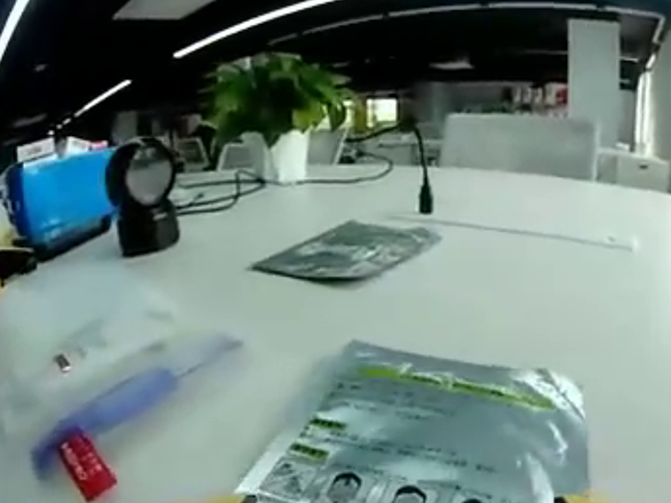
- farther object (the point at [588, 242] | the point at [235, 385]): point at [588, 242]
- farther object (the point at [490, 268] | the point at [582, 375]): point at [490, 268]
- farther object (the point at [190, 348] | the point at [558, 195]): point at [558, 195]
- the point at [242, 205] range from camera (millimetres): 702
- distance between the point at [558, 195] and the point at [588, 242] (millimetres): 298
- the point at [190, 348] ↔ the point at [235, 385] distance (millimetres): 44
